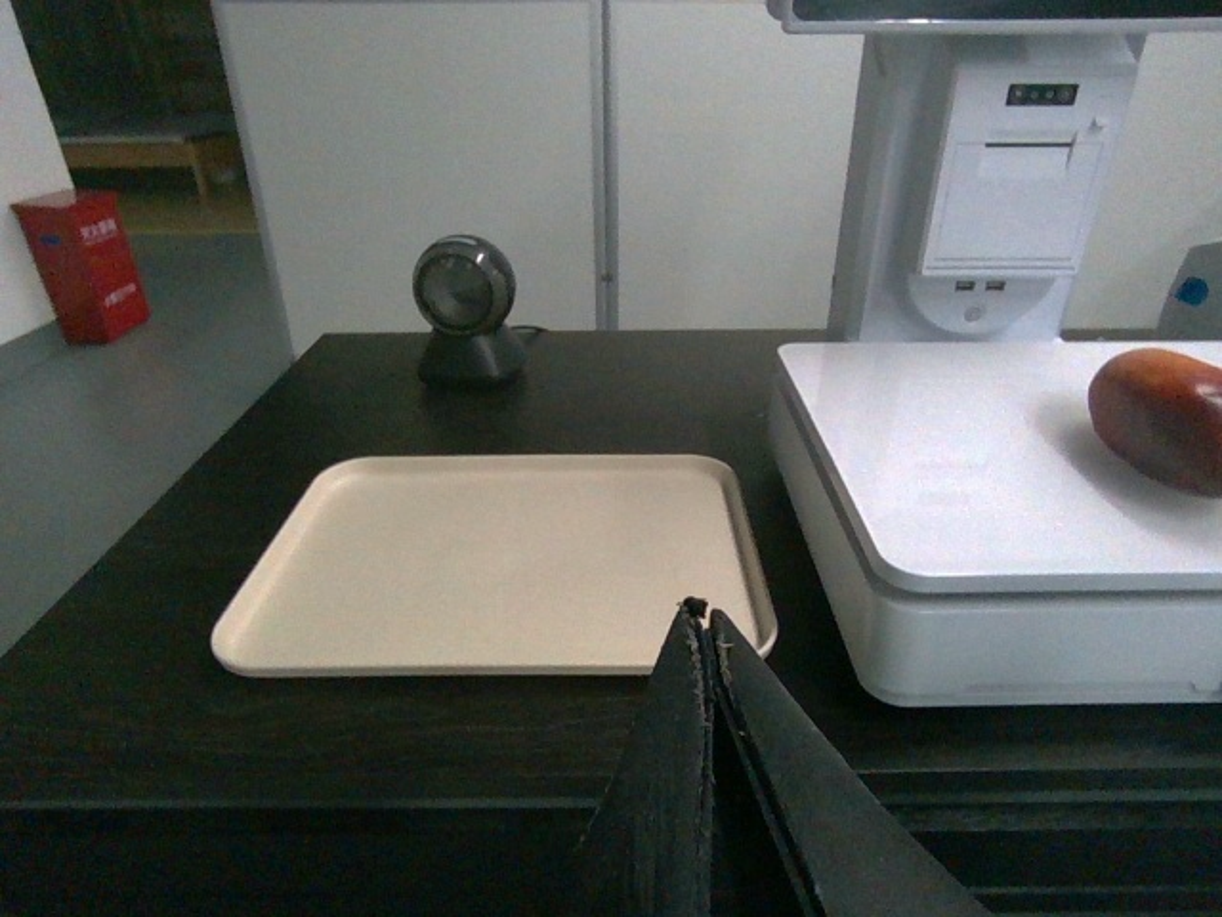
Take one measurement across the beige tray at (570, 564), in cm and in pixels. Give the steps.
Real size ≈ 30.2 cm
Endpoints: (256, 566), (758, 563)
Size in the image = √((758 - 256)² + (566 - 563)²) = 502 px
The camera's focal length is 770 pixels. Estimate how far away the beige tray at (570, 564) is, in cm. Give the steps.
Depth = focal length × real size / size in the image = 770 × 30.2 / 502 = 46.3 cm
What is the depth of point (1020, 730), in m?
0.357
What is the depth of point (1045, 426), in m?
0.444
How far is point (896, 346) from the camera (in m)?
0.552
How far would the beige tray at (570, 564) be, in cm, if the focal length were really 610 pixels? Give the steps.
Depth = focal length × real size / size in the image = 610 × 30.2 / 502 = 36.7 cm
